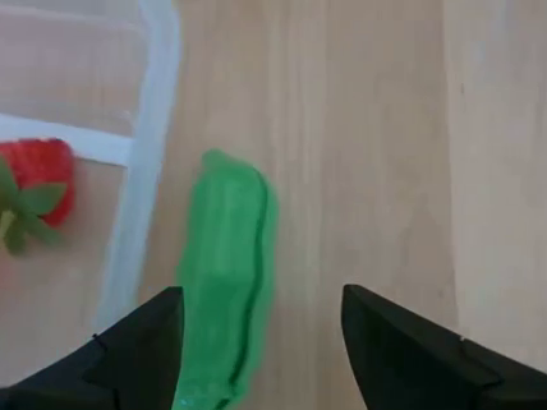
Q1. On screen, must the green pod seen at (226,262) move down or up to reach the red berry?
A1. Up.

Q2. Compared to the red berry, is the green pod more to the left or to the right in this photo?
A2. Right.

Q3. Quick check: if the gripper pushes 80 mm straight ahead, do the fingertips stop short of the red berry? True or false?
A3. False.

